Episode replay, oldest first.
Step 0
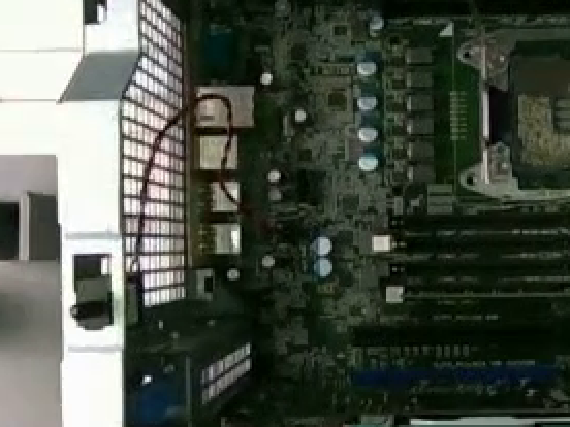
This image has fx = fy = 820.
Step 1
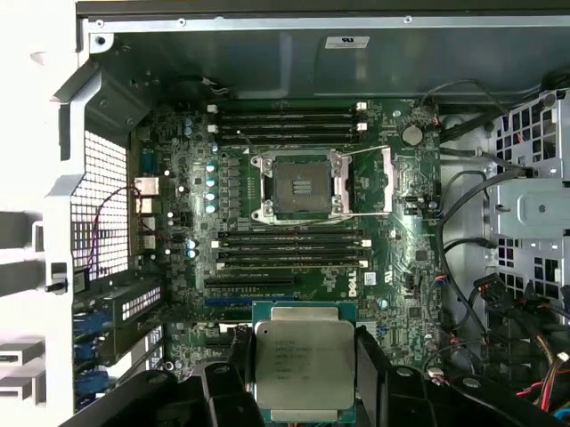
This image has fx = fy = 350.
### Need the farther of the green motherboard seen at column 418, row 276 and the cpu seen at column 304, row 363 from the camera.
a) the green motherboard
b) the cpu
a

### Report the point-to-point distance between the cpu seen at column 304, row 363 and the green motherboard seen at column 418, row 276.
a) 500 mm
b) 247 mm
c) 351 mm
b

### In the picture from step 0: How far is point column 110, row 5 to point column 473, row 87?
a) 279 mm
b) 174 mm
b

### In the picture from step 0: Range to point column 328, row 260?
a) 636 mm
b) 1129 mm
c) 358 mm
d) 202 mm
c

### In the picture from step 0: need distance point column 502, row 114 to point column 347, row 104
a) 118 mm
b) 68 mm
b

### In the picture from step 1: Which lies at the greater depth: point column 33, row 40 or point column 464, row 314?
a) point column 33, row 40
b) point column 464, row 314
b

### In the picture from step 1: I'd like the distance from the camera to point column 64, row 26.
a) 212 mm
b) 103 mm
a

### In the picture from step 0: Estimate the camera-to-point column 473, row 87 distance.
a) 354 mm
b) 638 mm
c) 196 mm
a

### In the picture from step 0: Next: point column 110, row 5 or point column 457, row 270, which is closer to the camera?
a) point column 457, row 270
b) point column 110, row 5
b

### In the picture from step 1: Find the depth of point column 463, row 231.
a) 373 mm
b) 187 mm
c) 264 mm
a

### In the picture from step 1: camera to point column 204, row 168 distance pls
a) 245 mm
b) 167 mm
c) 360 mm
c

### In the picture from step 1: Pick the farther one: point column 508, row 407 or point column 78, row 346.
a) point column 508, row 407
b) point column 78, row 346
b

